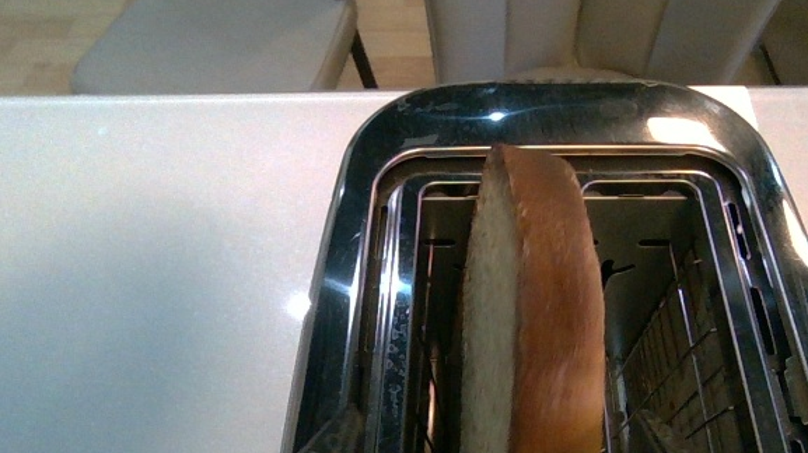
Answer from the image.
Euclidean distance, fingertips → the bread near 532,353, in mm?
16
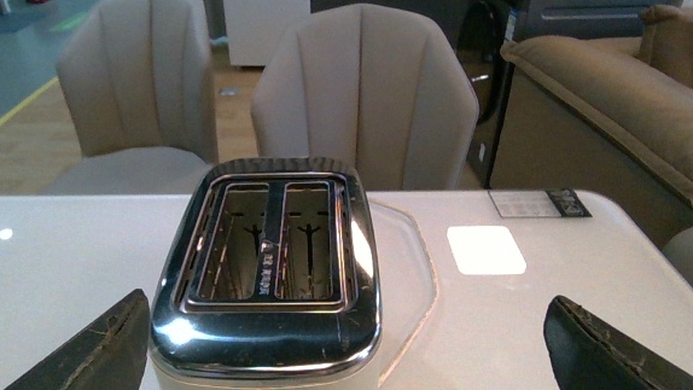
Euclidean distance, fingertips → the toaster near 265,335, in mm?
196
